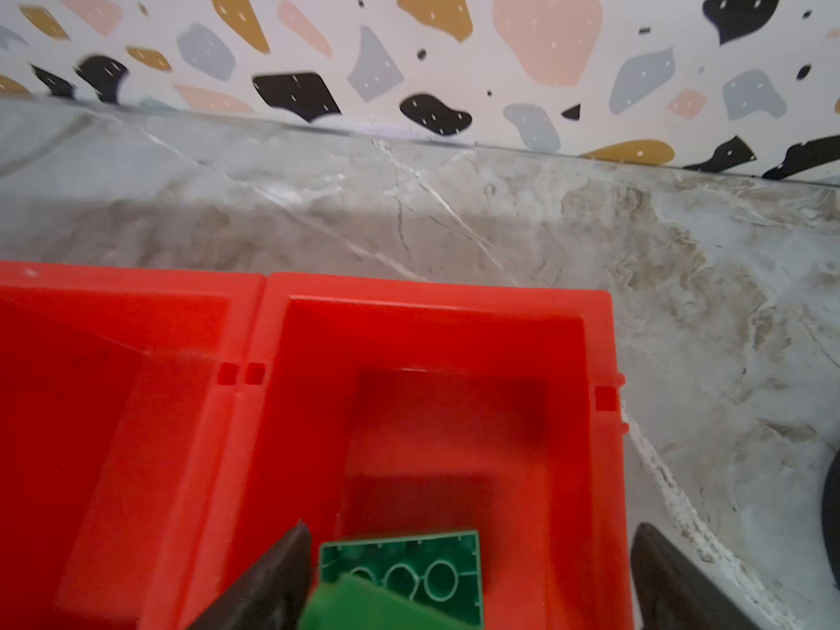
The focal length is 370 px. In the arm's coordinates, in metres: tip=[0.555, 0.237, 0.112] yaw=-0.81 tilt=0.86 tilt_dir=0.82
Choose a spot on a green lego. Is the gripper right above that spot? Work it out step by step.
Green lego: at (425, 566)
Spot straight below the gripper: (479, 522)
Offset right in the image ~ -0.020 m
Offset up in the image ~ -0.013 m
Image right, in the arm's axes = (cos(yaw), sin(yaw)) = (cos(-0.81), sin(-0.81)) = (0.689, -0.724)
Image up, in the arm's axes = (-sin(yaw), cos(yaw)) = (0.724, 0.689)
Move = offset right * image right + offset up * image up = -0.020 * (0.689, -0.724) + (-0.013) * (0.724, 0.689) = (-0.023, 0.006) m
Target = tip + move = (0.555, 0.237) + (-0.023, 0.006) = (0.532, 0.243) m
Distance to move = sqrt((-0.023)**2 + 0.006**2) = 0.024 m
Lined up (within 0.02 m)? 0.024 >= 0.02, so no
